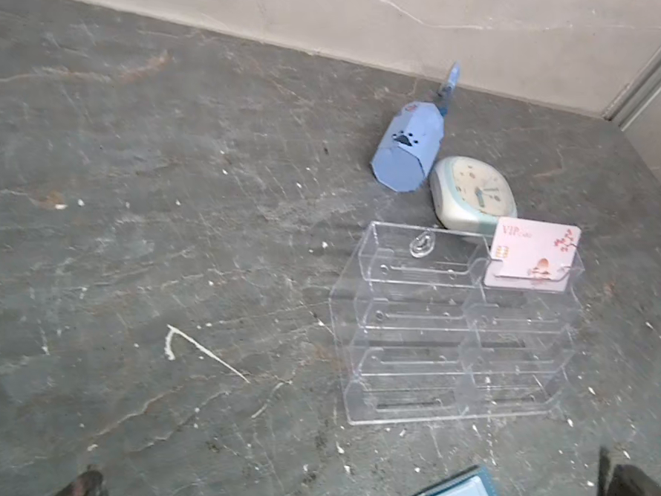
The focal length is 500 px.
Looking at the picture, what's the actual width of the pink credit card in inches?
2.2 in

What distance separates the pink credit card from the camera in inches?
16.6 in

